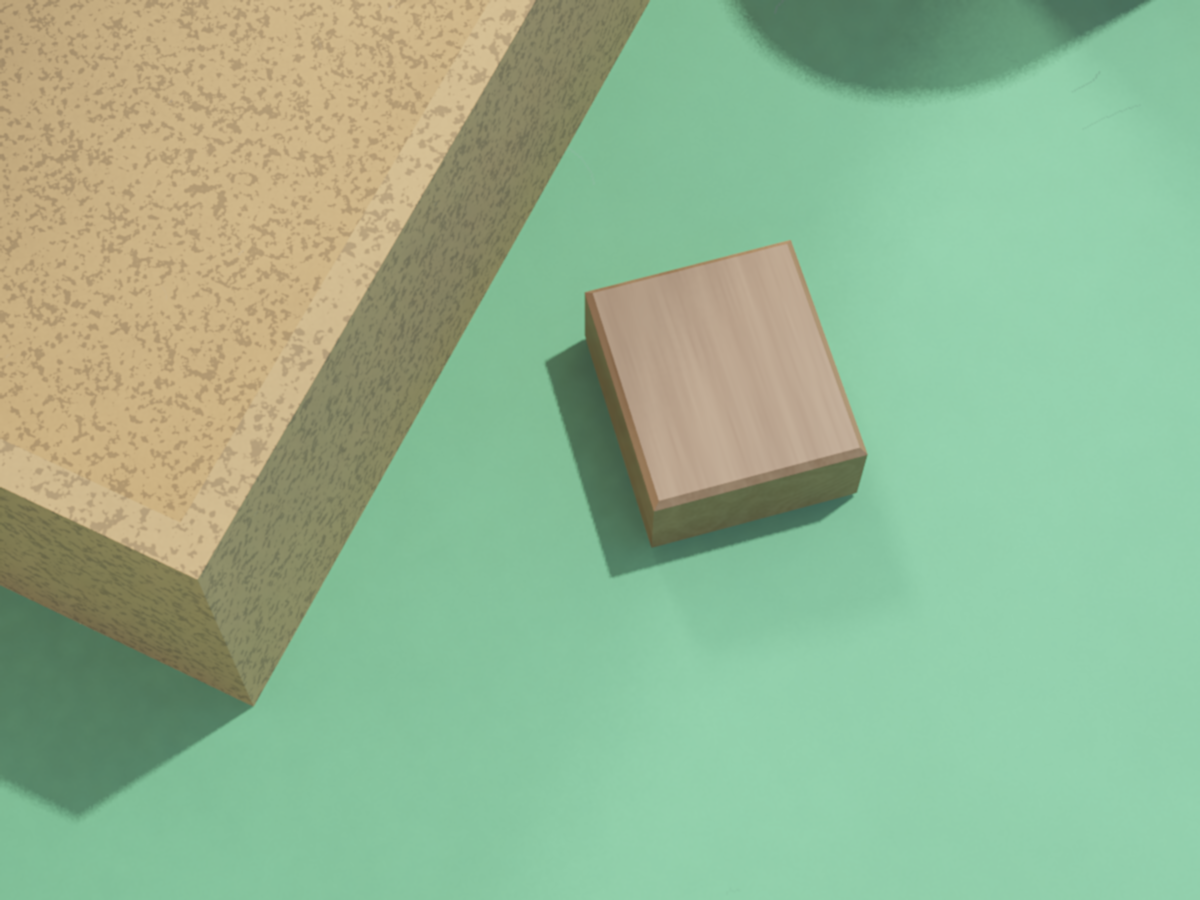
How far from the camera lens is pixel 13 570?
467 mm

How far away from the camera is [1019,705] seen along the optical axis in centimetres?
47.6

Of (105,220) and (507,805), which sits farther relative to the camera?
(105,220)

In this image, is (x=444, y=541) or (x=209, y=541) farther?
(x=444, y=541)

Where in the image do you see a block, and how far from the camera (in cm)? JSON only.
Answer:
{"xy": [723, 393], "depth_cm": 47.7}

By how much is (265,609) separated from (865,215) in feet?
0.529

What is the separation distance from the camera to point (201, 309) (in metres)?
0.507

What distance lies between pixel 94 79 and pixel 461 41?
0.270ft

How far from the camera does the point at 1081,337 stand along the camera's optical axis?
1.669ft

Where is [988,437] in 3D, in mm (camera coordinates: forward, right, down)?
(499, 82, -3)

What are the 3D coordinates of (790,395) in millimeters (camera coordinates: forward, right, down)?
(477, 38, -11)

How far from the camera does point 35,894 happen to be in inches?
18.13

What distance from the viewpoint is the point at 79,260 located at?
0.511m

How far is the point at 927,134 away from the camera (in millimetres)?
528

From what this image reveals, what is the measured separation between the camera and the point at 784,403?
1.563 ft

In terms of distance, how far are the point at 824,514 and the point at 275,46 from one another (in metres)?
0.163

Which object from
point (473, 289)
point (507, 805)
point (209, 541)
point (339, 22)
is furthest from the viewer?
point (339, 22)

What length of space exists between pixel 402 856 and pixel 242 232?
14.2cm
